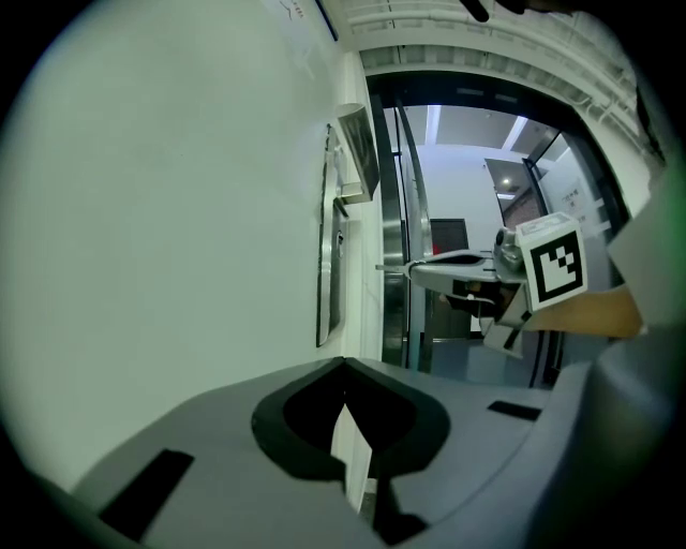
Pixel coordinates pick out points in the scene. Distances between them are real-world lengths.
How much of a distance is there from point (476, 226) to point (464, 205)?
51.7 centimetres

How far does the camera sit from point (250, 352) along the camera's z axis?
8.6cm

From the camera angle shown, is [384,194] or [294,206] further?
[384,194]

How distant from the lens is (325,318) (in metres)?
0.177

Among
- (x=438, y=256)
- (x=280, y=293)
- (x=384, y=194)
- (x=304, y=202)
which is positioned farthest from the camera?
(x=384, y=194)

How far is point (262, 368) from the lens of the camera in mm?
93

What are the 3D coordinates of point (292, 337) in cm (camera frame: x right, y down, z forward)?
(-4.3, 5.3, 12.9)

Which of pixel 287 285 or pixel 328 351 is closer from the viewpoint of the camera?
pixel 287 285

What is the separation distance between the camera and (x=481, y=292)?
0.131 m

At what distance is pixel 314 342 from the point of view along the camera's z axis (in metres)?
0.165

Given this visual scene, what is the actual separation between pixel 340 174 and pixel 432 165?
4188mm

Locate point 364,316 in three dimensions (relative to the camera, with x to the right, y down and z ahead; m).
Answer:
(0.038, 0.071, 0.265)

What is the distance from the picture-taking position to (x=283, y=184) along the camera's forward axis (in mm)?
118

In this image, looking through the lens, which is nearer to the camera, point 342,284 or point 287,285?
point 287,285

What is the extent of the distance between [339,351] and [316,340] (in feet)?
0.265

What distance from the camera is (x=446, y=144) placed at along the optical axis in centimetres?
298.1

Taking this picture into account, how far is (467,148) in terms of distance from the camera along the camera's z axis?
2811 millimetres

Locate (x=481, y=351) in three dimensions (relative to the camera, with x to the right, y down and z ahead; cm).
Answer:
(236.2, 129.6, 208.9)

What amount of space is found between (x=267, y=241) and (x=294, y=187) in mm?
64

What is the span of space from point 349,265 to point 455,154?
4.733m

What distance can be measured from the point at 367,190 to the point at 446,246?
10.936ft

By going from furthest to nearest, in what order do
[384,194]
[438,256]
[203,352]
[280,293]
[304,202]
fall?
[384,194] → [438,256] → [304,202] → [280,293] → [203,352]

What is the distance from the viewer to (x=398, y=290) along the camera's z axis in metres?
0.539
